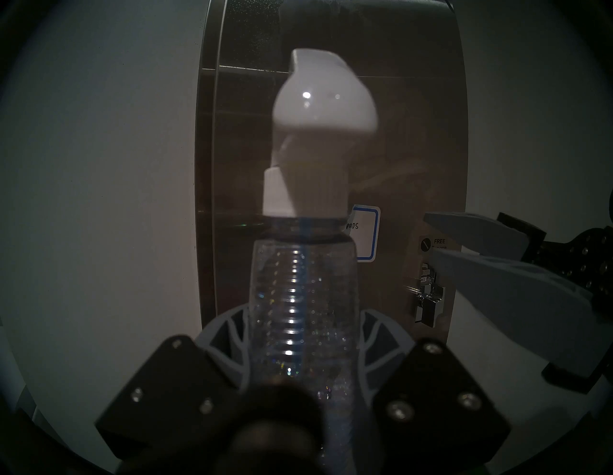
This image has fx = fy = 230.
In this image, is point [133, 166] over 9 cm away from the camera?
yes

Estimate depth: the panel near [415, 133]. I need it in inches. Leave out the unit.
10

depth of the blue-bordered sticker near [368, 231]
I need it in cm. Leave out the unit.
24

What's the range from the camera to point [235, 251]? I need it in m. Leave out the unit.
0.20

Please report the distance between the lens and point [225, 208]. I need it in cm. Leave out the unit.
19

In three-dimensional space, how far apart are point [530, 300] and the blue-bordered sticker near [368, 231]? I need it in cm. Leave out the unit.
18

